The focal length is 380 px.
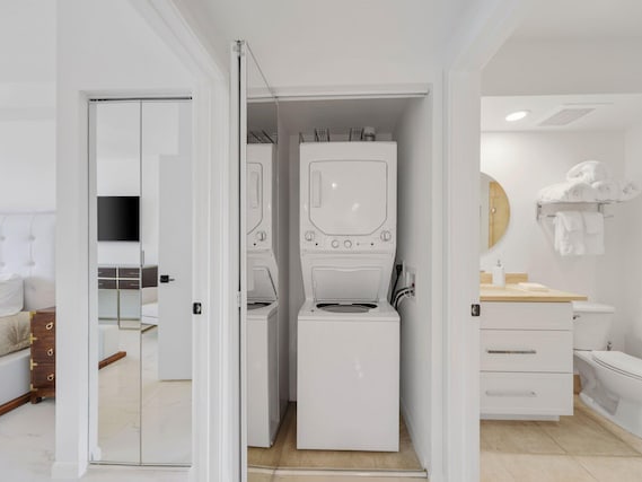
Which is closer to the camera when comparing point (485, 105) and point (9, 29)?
point (9, 29)

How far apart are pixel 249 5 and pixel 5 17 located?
3.97ft

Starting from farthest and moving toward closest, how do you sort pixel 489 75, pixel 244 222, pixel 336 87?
pixel 489 75
pixel 336 87
pixel 244 222

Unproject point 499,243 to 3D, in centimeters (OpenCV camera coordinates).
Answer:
(145, 2, 306)

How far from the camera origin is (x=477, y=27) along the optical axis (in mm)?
1347

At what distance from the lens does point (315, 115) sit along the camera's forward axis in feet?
8.61

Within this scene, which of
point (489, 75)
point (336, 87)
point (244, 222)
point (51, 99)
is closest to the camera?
point (244, 222)

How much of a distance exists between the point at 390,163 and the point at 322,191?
0.47m

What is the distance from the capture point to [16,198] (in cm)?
316

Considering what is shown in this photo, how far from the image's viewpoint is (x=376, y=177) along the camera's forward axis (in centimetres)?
239

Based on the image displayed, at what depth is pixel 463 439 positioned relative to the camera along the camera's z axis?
5.58 feet

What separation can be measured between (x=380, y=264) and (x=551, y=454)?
1455mm

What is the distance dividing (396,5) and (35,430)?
3170 millimetres

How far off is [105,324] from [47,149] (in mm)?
2036

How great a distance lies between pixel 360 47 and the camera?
1769mm

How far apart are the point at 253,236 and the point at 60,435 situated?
1.47 m

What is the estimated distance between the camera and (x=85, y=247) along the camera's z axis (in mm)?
1956

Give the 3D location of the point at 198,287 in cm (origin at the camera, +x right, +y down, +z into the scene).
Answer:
(-54, 20, 167)

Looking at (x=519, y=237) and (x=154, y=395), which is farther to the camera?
(x=519, y=237)

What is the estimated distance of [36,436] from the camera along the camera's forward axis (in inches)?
92.5

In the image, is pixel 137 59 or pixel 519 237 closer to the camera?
pixel 137 59

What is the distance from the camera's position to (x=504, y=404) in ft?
7.90

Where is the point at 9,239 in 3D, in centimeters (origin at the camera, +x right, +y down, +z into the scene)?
(-247, -1, 303)
